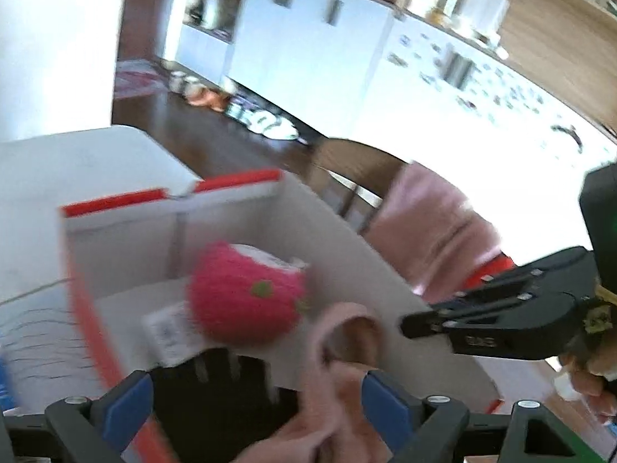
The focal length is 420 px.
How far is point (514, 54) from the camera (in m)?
1.483
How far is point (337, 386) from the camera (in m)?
0.275
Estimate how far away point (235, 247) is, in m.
0.343
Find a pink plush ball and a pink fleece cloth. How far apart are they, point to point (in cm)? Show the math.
Pink plush ball: at (245, 295), depth ≈ 30.7 cm
Pink fleece cloth: at (426, 230), depth ≈ 62.6 cm
Difference across the image ≈ 29.5 cm
Depth difference = 62.6 - 30.7 = 31.9 cm
Distance = sqrt(difference across the image^2 + depth difference^2) = sqrt(29.5^2 + 31.9^2) = 43.4 cm
